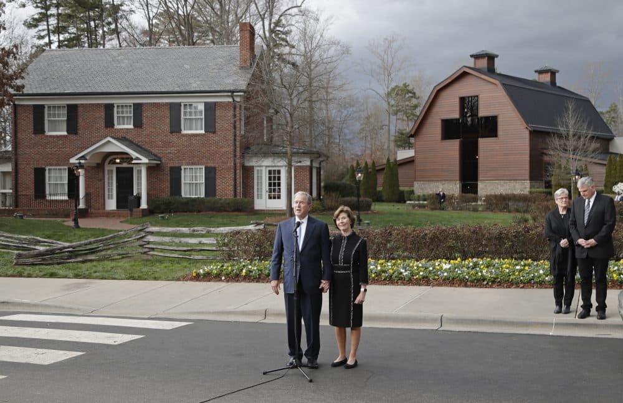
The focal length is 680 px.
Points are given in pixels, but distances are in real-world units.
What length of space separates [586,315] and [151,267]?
9.60 m

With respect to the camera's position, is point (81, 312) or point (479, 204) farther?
point (479, 204)

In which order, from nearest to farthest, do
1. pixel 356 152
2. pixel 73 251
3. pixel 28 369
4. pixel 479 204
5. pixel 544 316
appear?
pixel 28 369
pixel 544 316
pixel 73 251
pixel 479 204
pixel 356 152

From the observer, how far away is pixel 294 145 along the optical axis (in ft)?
112

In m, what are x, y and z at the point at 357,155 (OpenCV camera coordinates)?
(4.78, -4.78, 70.62)

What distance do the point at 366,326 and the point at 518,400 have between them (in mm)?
3792

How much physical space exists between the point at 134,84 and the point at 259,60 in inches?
256

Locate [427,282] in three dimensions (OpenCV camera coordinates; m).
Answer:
(2.14, 1.50, 12.47)

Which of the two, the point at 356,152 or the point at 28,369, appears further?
the point at 356,152

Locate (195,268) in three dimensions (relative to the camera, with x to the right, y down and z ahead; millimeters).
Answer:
(-2474, 1434, 14492)

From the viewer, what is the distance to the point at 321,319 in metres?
9.91

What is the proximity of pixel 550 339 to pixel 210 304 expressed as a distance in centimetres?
532

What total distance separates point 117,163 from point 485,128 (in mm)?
26143

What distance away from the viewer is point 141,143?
3397cm

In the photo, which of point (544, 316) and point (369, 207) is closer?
point (544, 316)

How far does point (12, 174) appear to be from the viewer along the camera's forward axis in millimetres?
34969

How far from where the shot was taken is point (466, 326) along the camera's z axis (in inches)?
363

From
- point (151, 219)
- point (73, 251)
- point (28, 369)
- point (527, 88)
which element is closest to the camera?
point (28, 369)

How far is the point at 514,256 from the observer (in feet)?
45.1

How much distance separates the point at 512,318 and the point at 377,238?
526cm

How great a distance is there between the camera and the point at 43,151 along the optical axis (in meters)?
34.5

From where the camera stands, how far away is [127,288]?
42.3 feet

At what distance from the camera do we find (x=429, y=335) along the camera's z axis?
872 centimetres
